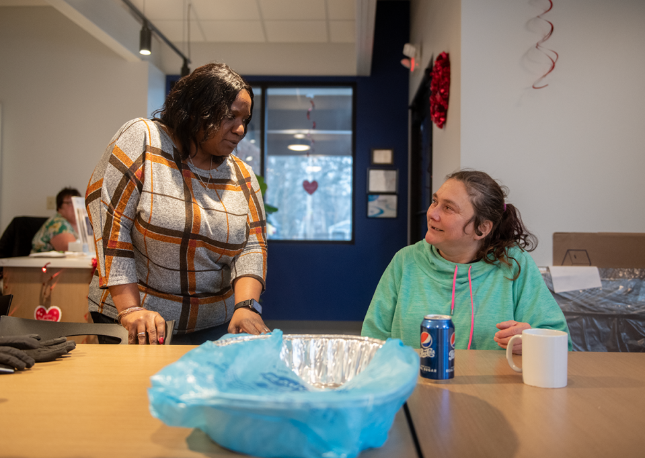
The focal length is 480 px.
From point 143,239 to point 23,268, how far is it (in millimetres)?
1877

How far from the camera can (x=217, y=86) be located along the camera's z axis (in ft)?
4.35

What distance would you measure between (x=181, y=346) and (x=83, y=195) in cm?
401

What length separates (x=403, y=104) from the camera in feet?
15.6

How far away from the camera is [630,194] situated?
2184 mm

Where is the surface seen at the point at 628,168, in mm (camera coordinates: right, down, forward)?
(1392, -277, 2182)

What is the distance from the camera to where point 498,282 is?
54.7 inches

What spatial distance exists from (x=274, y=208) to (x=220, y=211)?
3.01m

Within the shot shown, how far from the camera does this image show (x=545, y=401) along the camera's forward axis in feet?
2.53

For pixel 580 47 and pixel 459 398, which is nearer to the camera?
pixel 459 398

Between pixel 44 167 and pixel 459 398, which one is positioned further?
pixel 44 167

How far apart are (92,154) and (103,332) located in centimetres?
388

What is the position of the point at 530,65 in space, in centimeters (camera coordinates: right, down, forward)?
(95, -75, 219)

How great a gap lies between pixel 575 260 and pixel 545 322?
1068 mm

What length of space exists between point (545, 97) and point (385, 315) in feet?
4.59

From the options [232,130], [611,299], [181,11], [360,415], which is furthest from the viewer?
[181,11]

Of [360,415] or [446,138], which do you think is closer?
[360,415]

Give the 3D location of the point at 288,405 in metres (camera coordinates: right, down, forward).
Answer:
(-0.03, 0.18, 0.50)

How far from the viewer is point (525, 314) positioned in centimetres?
134

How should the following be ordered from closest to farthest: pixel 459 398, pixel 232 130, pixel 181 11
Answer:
pixel 459 398
pixel 232 130
pixel 181 11

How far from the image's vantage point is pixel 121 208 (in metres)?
1.27

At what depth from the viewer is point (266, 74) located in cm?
482

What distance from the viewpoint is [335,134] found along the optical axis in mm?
4922
